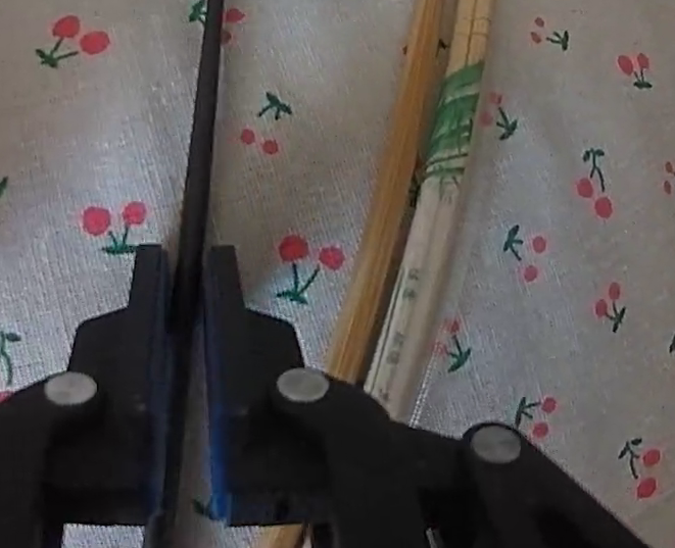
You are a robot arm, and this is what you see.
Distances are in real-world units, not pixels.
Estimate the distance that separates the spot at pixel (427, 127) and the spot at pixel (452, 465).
~3.4 inches
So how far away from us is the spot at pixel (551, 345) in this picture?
~5.8 inches
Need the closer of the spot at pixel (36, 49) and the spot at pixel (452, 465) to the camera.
the spot at pixel (452, 465)
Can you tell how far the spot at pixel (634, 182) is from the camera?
~6.3 inches
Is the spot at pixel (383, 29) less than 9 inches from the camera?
yep
